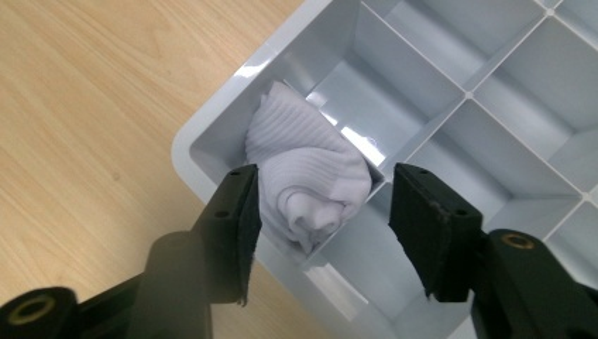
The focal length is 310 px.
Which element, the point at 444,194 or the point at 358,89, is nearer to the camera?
the point at 444,194

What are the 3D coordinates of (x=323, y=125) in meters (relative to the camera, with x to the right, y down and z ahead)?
(0.012, -0.022, 0.152)

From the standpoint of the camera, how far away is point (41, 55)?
0.774 feet

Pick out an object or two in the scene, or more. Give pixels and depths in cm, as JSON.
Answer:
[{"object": "rolled white cloth", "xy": [306, 170], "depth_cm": 14.7}, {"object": "grey divided tray", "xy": [212, 120], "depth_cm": 13.5}]

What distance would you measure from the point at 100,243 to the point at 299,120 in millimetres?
176

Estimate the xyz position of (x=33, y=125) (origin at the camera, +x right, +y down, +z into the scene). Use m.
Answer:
(-0.202, -0.034, 0.231)

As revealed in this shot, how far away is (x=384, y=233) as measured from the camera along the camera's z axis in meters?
0.20

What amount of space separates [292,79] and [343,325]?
0.12 meters

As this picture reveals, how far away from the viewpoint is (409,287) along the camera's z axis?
0.20 metres

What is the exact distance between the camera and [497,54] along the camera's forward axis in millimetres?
185

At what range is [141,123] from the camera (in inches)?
8.82

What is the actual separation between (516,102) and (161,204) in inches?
9.99

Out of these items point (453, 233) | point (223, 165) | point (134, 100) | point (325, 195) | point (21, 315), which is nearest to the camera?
point (21, 315)

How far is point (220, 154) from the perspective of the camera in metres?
0.17

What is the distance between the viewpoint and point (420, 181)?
0.09m

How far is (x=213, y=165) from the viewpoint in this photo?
154 mm

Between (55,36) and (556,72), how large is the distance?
346 millimetres
